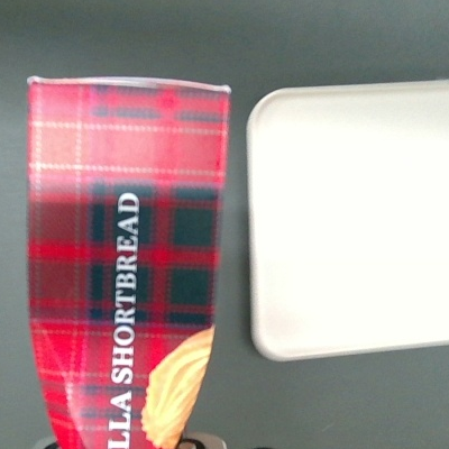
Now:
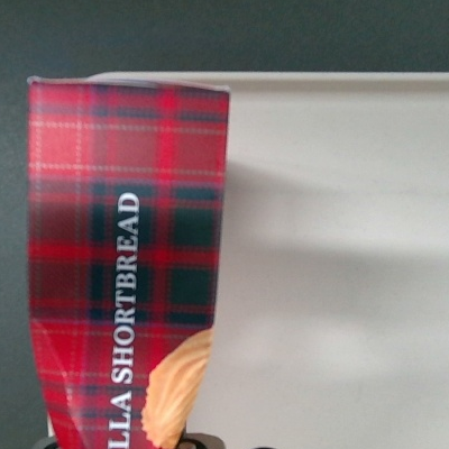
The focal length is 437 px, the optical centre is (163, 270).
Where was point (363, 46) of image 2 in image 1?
[381, 71]
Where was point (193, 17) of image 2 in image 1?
[306, 60]
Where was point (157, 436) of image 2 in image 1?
moved
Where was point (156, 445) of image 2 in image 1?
moved
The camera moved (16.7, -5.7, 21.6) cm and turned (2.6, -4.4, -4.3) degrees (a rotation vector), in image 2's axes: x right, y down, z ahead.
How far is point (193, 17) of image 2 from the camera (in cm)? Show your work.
In image 1: (306, 60)
Lens distortion: small
Corrected for the turn = (306, 60) rotated by (-2.6, 4.4, 4.3) degrees = (356, 91)
Disparity in x = 356 − 193 = 163 px
Pixels from centre = 356 − 163 = 193 px
Depth = (focal length × move right − pixels from centre × move ahead) ÷ disparity = (437 × 16.7 − 193 × 21.6) ÷ 163 = (7297.9 − 4168.8) ÷ 163 = 3129.1 ÷ 163 = 19.2 cm
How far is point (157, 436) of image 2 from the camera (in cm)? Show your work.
In image 1: it moved, so can't triangulate
Depth by eye ≈ 8.2 cm
